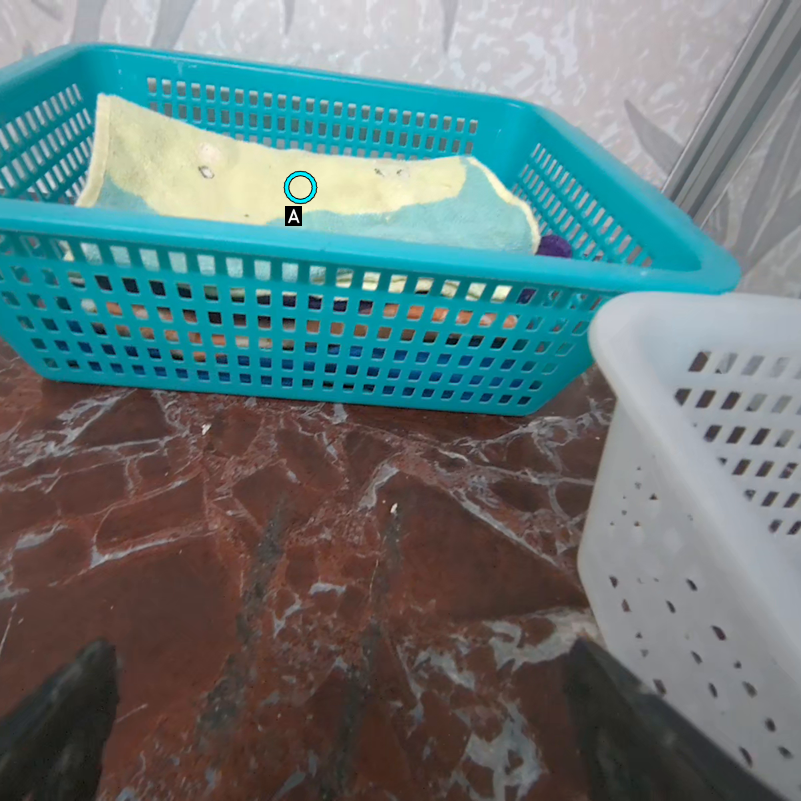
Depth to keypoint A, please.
0.285m

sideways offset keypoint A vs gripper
0.018m to the left

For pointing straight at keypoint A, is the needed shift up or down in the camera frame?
Up

